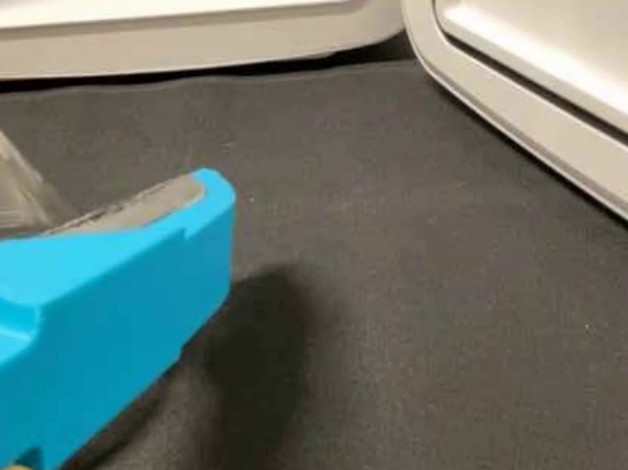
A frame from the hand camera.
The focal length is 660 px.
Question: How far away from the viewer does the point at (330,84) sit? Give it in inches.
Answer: 12.2 inches

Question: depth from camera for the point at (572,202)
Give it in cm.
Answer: 22.7 centimetres

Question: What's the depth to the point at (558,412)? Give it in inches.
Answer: 6.5 inches

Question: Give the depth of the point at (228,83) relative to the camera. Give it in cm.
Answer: 32.0 centimetres

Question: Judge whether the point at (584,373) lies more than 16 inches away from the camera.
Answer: nope

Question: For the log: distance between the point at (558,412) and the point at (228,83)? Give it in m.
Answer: 0.219 metres

